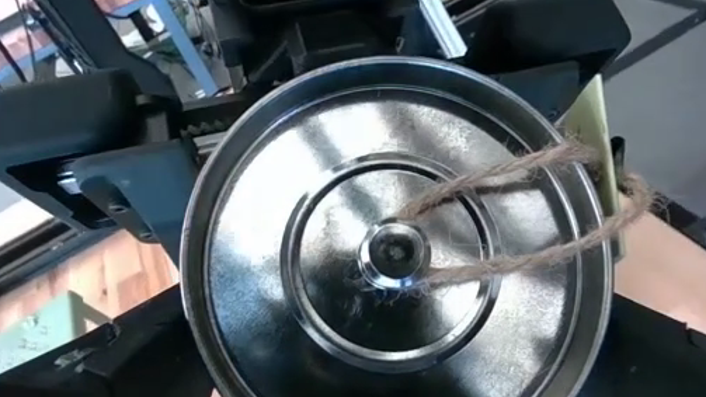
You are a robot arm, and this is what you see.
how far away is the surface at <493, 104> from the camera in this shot Approximately 3.5 inches.
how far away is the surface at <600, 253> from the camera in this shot Approximately 3.2 inches.
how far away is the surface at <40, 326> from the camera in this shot Approximately 11.4 inches.
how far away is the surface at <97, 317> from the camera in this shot Approximately 12.7 inches.
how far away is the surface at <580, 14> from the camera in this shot Approximately 5.6 inches.
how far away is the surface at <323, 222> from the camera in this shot Approximately 3.4 inches.
